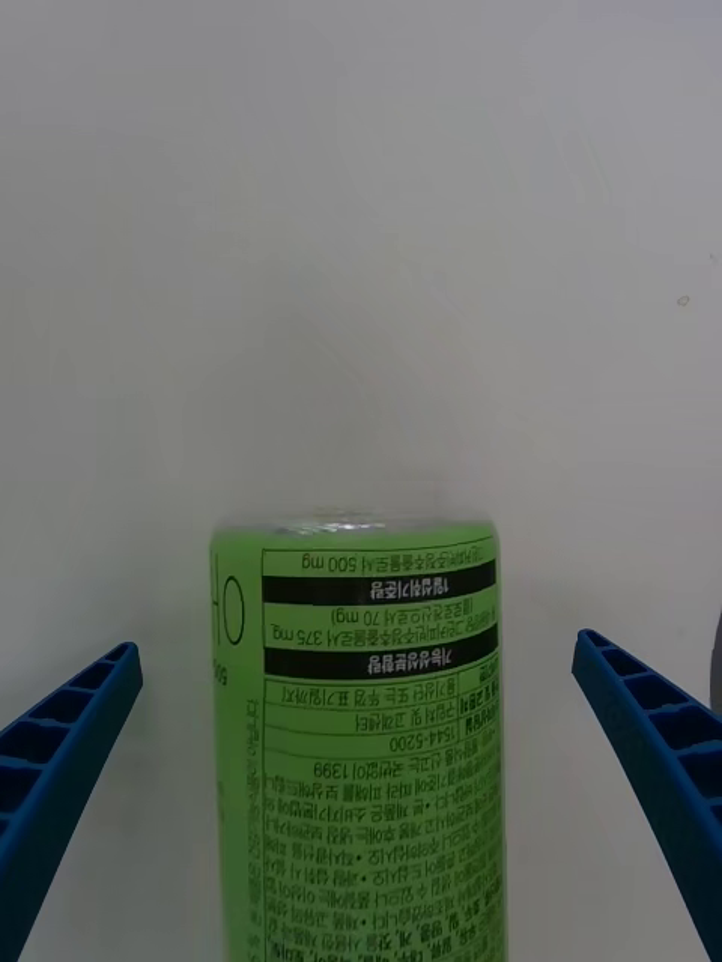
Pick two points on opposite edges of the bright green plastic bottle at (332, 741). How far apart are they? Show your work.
Real size ≈ 5.7 cm
Edges: (217, 743), (502, 739)
Size in pixels = sqrt((502 - 217)^2 + (743 - 739)^2) = 285 px
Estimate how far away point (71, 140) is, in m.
0.14
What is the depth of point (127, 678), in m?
0.14
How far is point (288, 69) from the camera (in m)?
0.17
